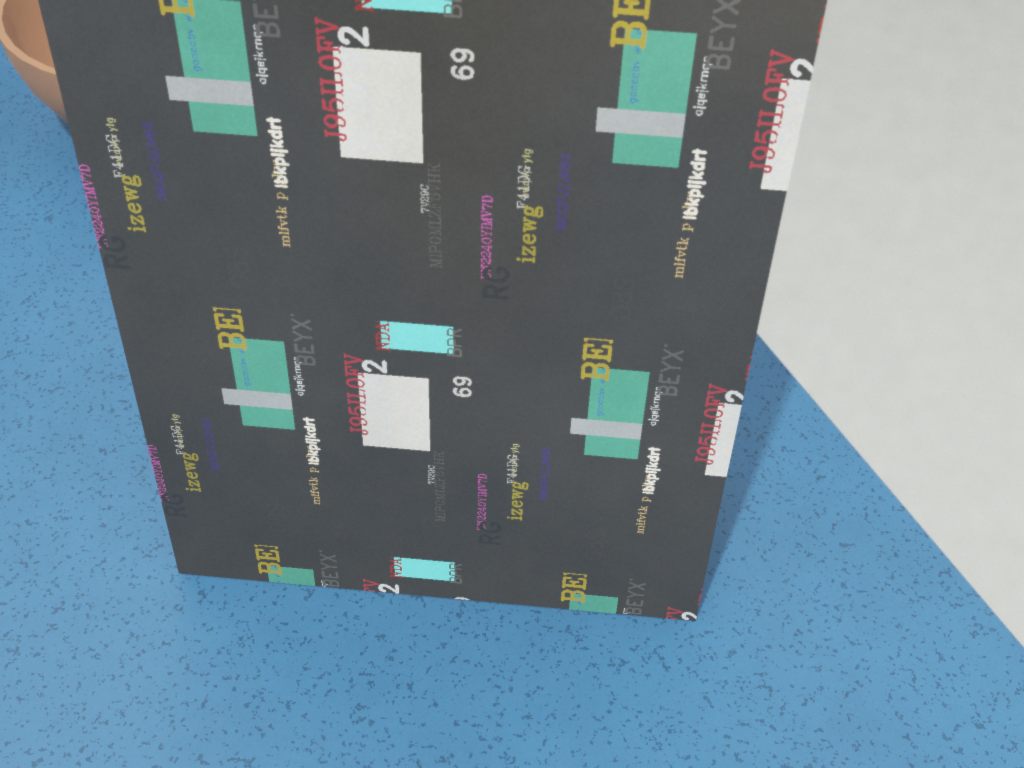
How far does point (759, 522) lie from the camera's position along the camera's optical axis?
0.37 meters

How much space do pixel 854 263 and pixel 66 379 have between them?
62.90 inches

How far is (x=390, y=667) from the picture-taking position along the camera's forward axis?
33.5 cm

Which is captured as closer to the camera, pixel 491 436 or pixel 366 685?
pixel 491 436

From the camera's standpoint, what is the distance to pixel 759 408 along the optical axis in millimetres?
409

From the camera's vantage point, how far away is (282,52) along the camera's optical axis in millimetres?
239

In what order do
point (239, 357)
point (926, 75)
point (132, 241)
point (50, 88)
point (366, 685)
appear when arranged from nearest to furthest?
point (132, 241) → point (239, 357) → point (366, 685) → point (50, 88) → point (926, 75)

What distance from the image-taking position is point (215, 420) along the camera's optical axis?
31.0 centimetres

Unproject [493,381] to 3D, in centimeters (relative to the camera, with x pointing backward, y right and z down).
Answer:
(-29.2, -0.4, -0.1)

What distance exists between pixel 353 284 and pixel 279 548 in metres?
0.10

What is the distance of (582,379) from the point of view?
289mm

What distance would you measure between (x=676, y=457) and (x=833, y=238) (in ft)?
5.50

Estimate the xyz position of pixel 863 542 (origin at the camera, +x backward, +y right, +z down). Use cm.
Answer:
(-37.0, 10.2, 4.6)

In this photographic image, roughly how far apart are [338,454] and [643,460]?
75 mm

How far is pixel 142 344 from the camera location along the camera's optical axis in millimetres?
295

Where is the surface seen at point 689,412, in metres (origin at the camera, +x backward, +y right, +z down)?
(-0.293, 0.041, 0.007)

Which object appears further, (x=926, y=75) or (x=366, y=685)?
(x=926, y=75)

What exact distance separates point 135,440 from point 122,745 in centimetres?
10.6

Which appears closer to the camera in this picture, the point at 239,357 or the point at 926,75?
the point at 239,357

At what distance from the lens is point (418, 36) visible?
0.768 ft

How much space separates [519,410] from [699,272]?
0.189 ft

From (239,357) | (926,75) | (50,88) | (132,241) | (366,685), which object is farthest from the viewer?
(926,75)

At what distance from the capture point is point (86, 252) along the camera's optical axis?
457 millimetres
